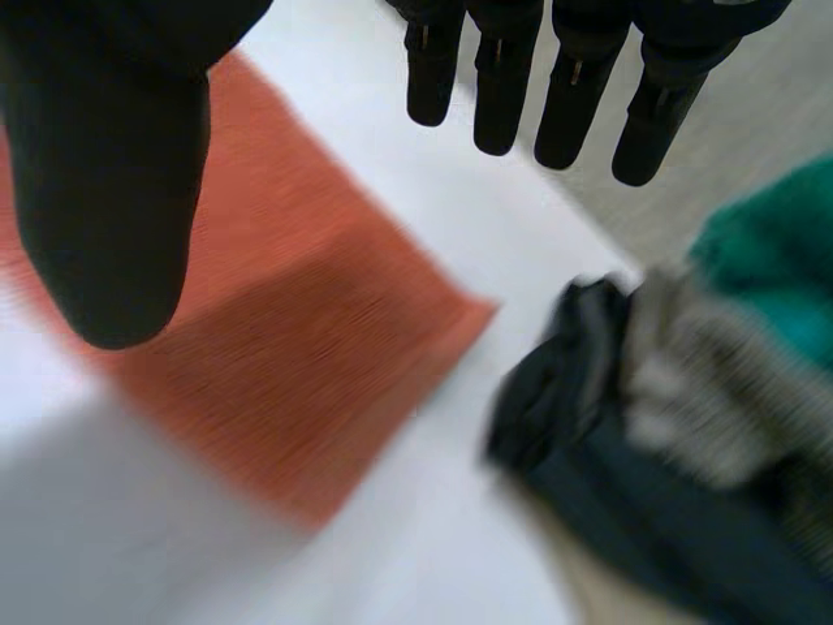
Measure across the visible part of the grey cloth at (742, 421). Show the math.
Physical span ≈ 6.6 cm
Edge pixels: (701, 482), (789, 352)
Span in pixels = √((789 - 701)² + (482 - 352)²) = 157 px
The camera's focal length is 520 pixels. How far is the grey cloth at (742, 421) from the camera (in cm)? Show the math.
Distance from the camera = focal length × physical span / span in pixels = 520 × 6.6 / 157 = 21.9 cm
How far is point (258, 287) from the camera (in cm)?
23.8
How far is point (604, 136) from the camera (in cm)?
58.1
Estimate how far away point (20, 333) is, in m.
0.166
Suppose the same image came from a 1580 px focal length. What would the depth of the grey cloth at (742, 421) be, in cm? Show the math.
Distance from the camera = focal length × physical span / span in pixels = 1580 × 6.6 / 157 = 66.4 cm
